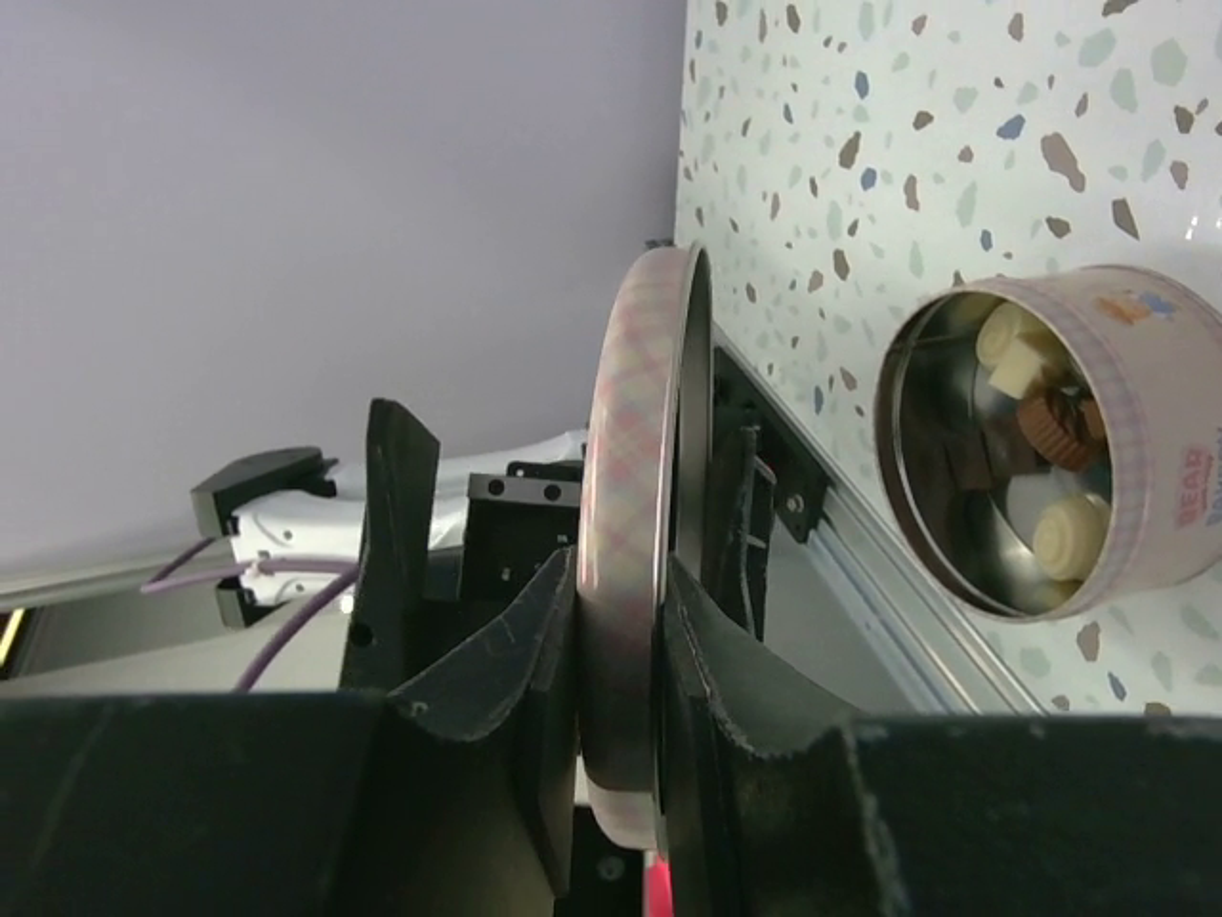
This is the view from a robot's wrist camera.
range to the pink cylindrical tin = 246 millimetres
